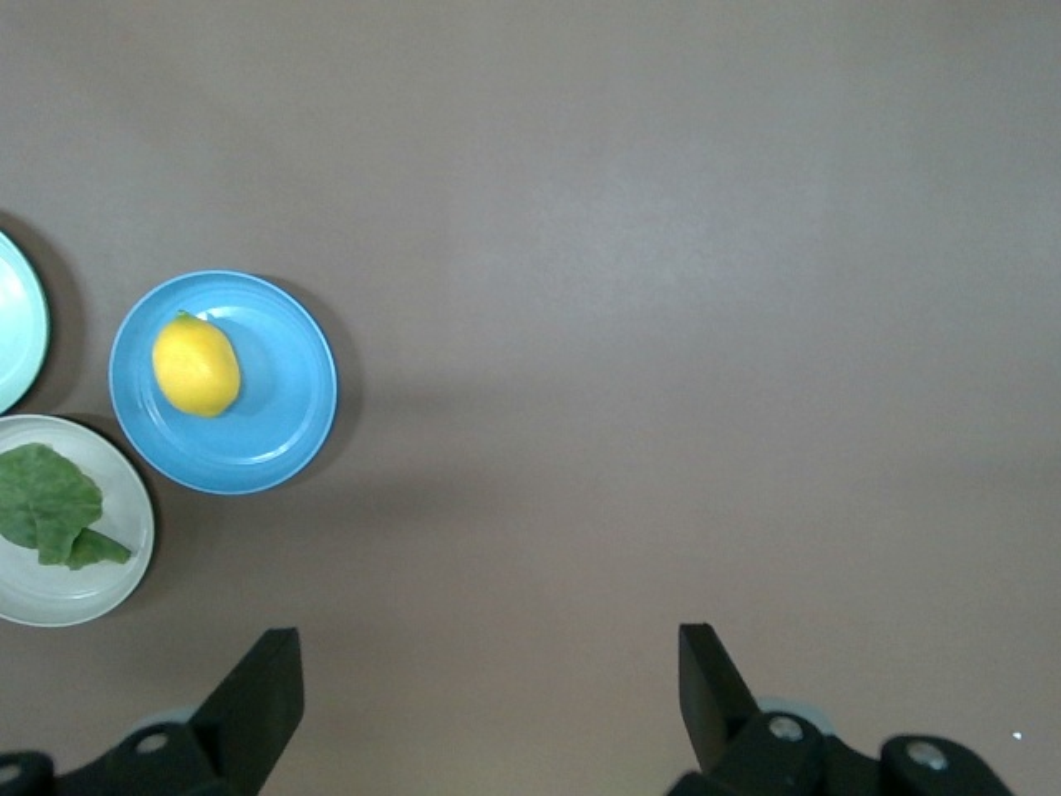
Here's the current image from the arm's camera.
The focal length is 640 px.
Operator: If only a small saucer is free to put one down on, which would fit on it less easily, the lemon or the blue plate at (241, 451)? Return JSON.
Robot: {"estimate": "the blue plate"}
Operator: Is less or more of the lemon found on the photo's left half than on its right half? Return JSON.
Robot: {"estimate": "more"}
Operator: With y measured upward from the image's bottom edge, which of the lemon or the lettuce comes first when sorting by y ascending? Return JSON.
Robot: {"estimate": "the lettuce"}
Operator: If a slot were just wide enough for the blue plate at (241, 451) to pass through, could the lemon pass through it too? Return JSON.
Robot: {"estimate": "yes"}
